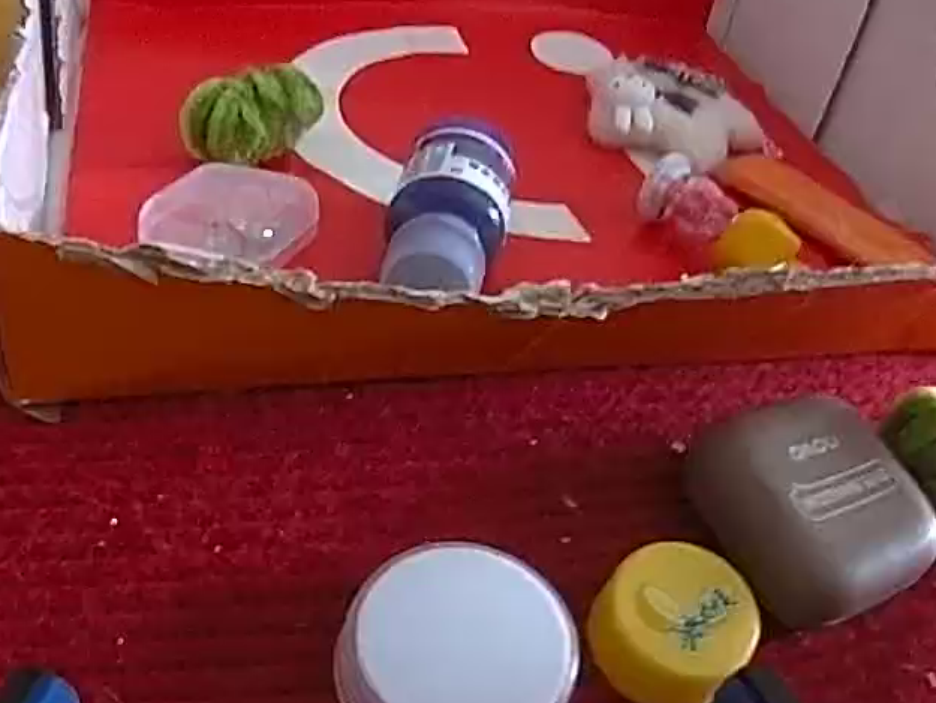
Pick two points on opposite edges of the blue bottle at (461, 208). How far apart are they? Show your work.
Physical span: about 2.6 cm
Opposite edges: (390, 198), (510, 215)
Span in pixels = sqrt((510 - 390)^2 + (215 - 198)^2) = 121 px
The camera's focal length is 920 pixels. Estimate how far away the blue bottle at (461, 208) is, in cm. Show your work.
Depth = focal length * physical span / span in pixels = 920 * 2.6 / 121 = 19.8 cm
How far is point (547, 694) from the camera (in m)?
0.138
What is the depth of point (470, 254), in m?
0.184
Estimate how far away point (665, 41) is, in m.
0.341
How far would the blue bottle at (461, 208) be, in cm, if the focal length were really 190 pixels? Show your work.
Depth = focal length * physical span / span in pixels = 190 * 2.6 / 121 = 4.1 cm
